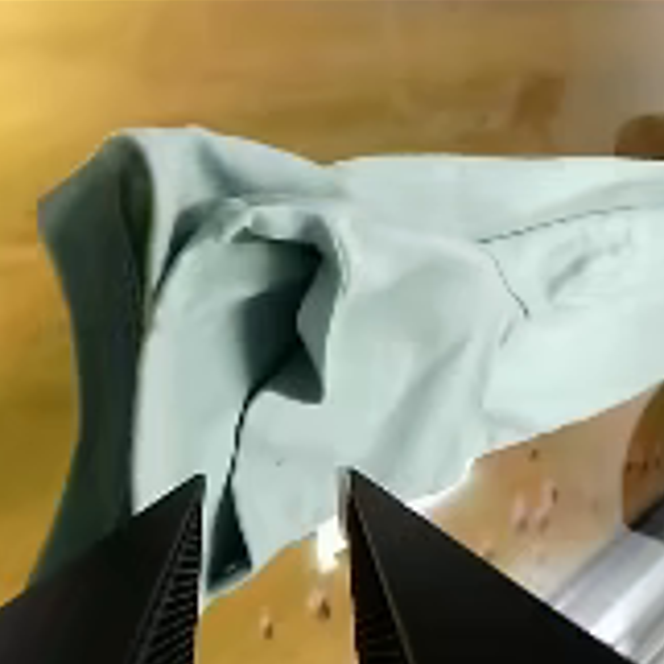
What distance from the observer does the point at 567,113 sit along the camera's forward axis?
572 mm

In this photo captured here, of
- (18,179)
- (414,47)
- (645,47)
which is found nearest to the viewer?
(18,179)

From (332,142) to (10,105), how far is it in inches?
6.15

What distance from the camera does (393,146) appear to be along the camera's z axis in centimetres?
45.8

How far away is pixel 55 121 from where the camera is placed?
0.32m

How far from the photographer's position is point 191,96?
0.36 meters

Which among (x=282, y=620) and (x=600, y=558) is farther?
(x=600, y=558)

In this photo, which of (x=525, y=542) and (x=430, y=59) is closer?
(x=430, y=59)

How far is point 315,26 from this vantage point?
0.40 metres

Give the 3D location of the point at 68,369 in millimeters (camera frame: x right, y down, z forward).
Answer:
(-93, 13, 343)

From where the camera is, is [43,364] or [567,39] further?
[567,39]

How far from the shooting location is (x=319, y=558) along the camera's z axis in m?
0.48

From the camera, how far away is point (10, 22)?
0.30m

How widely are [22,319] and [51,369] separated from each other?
0.073 ft

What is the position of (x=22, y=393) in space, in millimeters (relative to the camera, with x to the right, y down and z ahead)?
(-105, 21, 331)

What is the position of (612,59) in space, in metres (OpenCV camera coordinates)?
(0.164, -0.160, 0.599)

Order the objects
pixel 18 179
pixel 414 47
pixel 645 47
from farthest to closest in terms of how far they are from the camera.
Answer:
pixel 645 47
pixel 414 47
pixel 18 179

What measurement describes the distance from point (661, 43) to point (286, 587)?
41.8 cm

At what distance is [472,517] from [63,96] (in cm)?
37.8

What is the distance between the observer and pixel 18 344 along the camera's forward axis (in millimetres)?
325

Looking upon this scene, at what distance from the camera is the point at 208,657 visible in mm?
435

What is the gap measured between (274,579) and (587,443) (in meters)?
0.32

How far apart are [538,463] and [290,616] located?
0.24 meters
